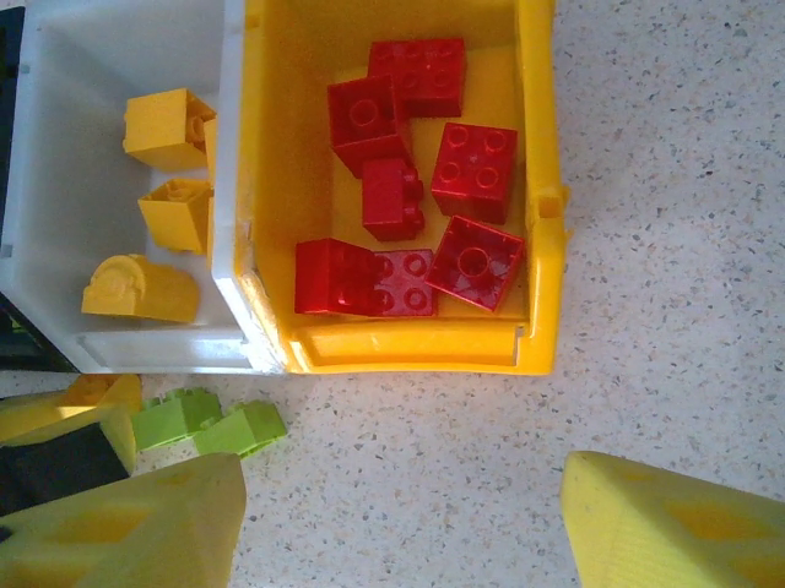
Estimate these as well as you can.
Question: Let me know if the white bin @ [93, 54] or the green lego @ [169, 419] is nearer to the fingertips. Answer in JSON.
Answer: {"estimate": "green lego"}

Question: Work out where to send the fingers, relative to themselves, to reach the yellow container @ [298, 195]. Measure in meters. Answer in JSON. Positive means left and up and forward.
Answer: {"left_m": 0.046, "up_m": 0.018, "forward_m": 0.148}

